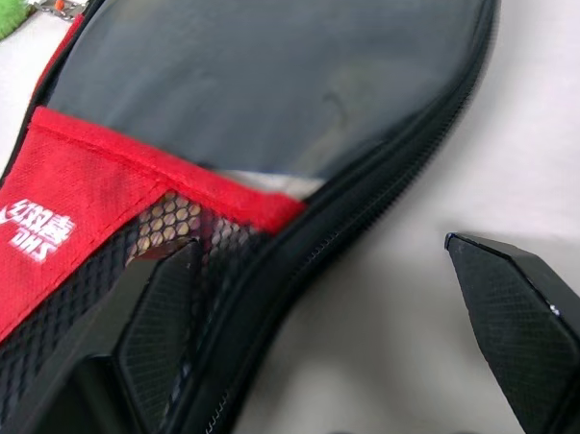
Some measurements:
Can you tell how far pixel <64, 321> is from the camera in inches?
roughly 4.3 inches

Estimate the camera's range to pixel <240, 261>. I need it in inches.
roughly 3.6 inches

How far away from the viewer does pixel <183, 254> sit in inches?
roughly 3.6 inches

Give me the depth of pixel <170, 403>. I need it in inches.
roughly 3.4 inches

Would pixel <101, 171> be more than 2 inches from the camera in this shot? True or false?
true

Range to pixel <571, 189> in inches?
roughly 4.0 inches

